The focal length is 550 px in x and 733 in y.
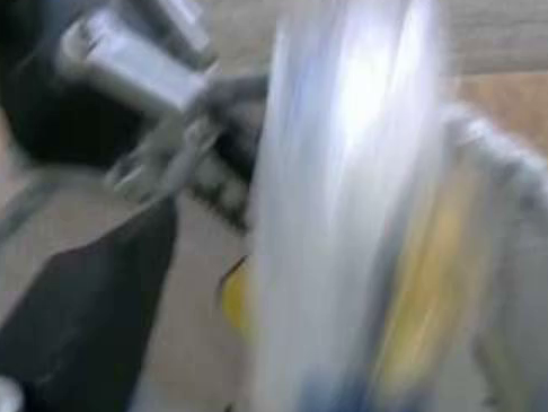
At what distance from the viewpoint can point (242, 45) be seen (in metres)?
0.80

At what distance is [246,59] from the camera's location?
2.546 ft

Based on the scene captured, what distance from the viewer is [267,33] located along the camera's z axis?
810mm

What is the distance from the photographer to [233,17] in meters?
0.84
